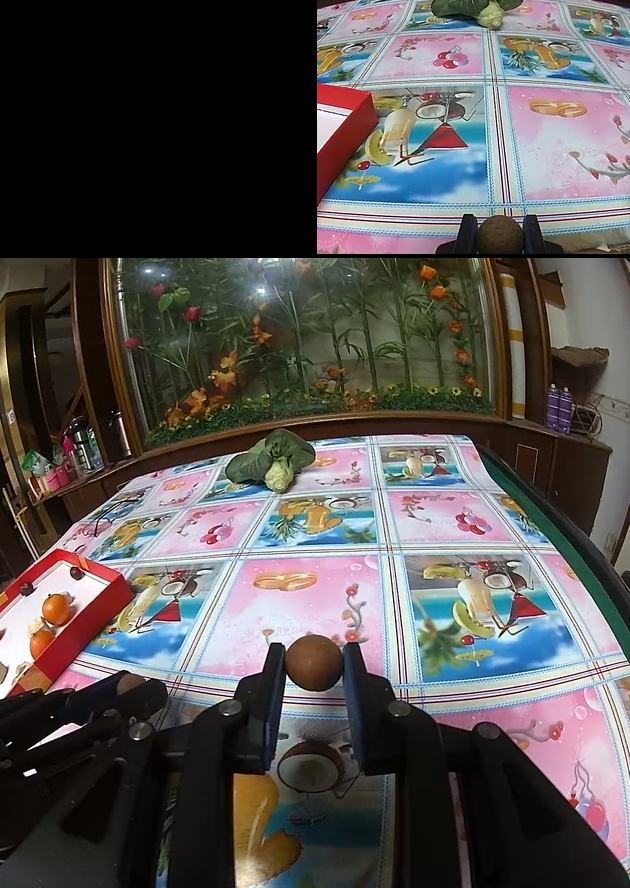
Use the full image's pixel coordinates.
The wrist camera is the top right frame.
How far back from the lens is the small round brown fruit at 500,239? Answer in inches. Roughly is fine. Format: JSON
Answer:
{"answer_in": 4}
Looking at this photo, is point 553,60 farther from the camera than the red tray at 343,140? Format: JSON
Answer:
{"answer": true}
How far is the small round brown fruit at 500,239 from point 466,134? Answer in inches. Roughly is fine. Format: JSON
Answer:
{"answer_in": 4}
